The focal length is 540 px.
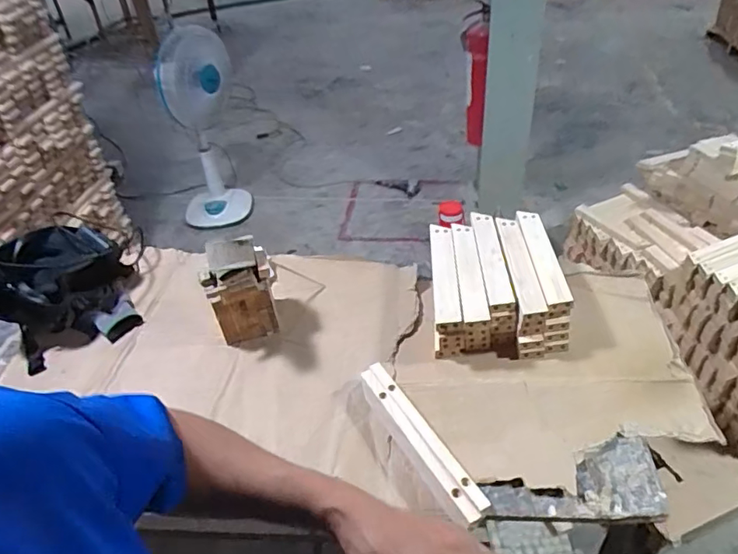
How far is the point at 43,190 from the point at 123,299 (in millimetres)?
1448

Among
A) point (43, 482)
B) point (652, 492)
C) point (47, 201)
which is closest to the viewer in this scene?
point (43, 482)

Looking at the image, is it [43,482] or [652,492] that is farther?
[652,492]

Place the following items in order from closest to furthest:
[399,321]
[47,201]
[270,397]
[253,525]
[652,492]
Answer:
1. [652,492]
2. [270,397]
3. [399,321]
4. [253,525]
5. [47,201]

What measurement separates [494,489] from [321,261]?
0.636 meters

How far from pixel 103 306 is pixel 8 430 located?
1.008 metres

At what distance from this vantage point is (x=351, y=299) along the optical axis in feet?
3.714

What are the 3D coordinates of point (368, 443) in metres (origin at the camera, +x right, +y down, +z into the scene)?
(-0.001, 0.263, 0.857)

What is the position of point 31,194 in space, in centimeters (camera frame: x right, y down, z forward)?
(-139.0, -33.8, 225.8)

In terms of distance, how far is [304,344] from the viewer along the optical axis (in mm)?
1063

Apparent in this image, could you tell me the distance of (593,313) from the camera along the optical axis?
1048 mm

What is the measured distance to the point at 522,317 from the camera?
92.4 centimetres

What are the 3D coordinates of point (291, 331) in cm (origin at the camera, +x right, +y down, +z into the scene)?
(-15.5, 10.9, 108.8)

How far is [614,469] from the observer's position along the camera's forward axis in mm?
784

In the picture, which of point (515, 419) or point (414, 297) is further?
point (414, 297)

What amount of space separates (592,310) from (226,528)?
112.9 centimetres

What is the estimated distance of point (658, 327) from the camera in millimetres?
989

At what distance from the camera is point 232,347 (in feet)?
3.551

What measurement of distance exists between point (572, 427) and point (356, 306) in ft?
1.563

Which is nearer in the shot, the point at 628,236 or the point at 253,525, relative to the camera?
the point at 253,525

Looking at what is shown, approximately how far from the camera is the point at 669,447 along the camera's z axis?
1.553 metres

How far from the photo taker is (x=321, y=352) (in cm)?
104.2

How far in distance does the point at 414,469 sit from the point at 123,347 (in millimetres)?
655
